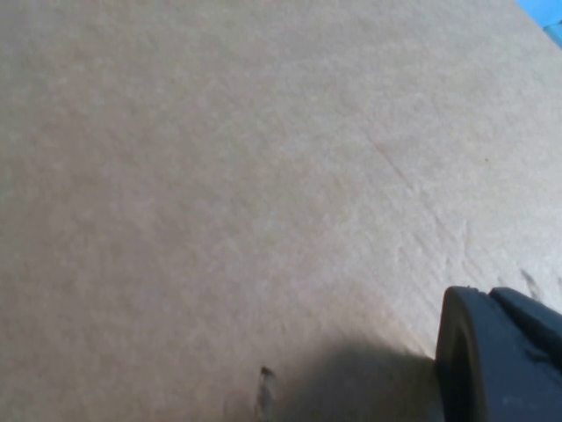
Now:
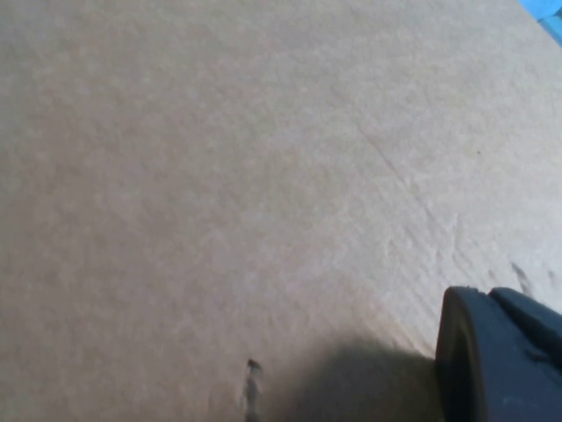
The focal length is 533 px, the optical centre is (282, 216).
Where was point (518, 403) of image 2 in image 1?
on the gripper
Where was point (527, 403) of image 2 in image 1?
on the gripper
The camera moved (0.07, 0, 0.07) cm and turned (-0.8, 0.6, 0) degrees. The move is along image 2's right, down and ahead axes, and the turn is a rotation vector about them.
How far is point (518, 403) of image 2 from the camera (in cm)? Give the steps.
Same point in image 1: it moves with the camera, so can't triangulate
Depth by eye ≈ 7.3 cm
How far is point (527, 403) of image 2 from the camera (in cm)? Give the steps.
Same point in image 1: it moves with the camera, so can't triangulate
Depth by eye ≈ 7.3 cm
